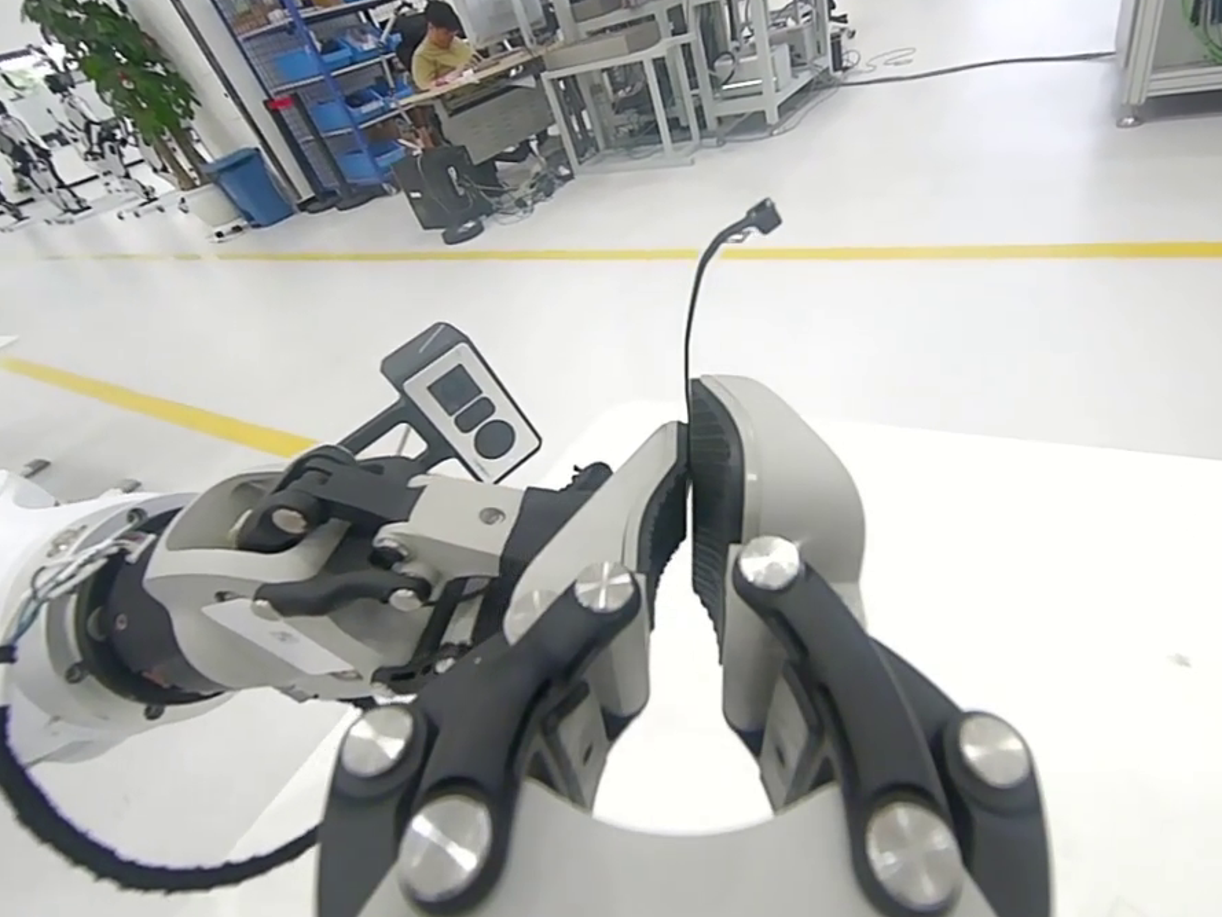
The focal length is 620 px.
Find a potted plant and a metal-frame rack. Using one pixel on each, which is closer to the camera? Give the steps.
Potted plant: pixel (66, 2), depth ≈ 398.4 cm
Metal-frame rack: pixel (311, 87), depth ≈ 445.7 cm
Comparison: 398.4 < 445.7
Closer to the camera: potted plant
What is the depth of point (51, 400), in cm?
299.1
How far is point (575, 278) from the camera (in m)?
2.76
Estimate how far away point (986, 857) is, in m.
0.06
